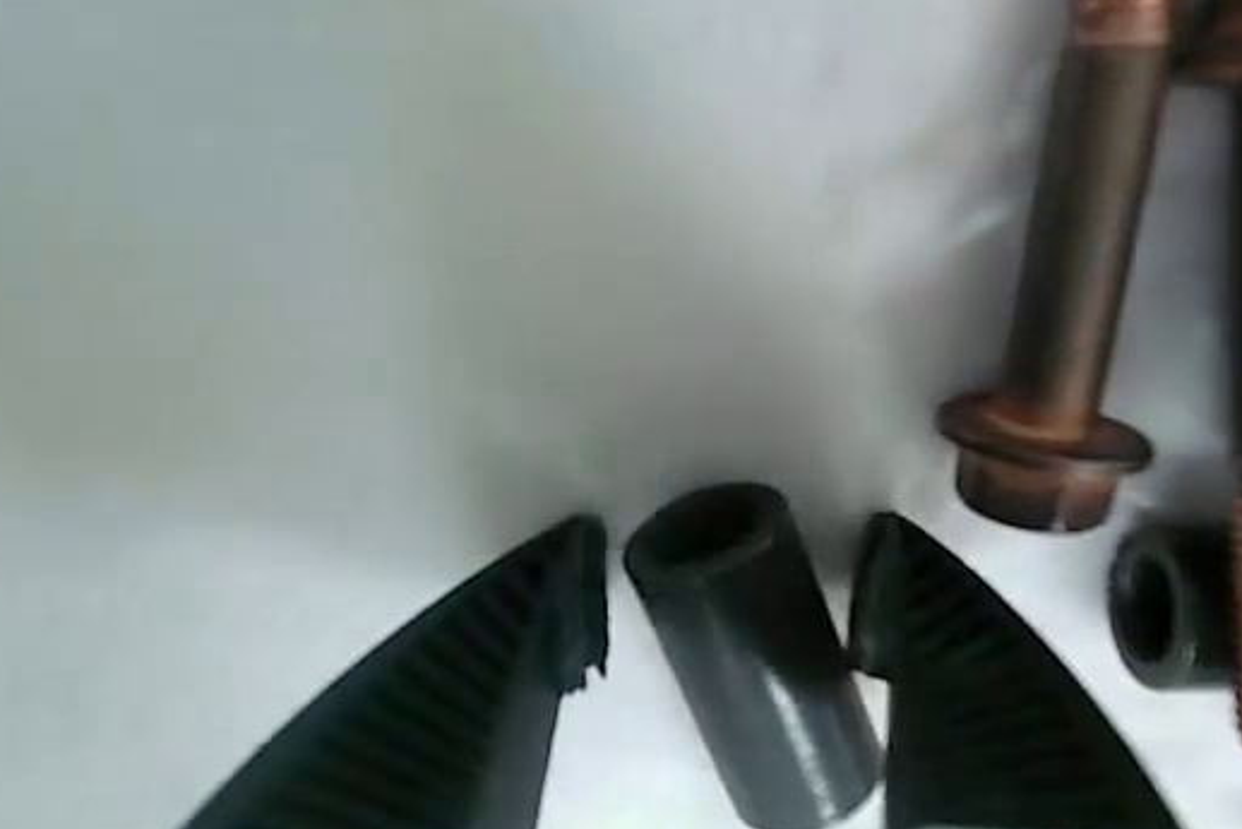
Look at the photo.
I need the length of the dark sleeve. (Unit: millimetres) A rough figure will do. 42 mm.
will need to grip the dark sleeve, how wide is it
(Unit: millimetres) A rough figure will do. 19 mm.
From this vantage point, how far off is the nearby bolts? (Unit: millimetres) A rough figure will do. 107 mm.
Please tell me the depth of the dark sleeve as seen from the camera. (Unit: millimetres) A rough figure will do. 122 mm.
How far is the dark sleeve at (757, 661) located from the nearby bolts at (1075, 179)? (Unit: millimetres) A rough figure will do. 61 mm.
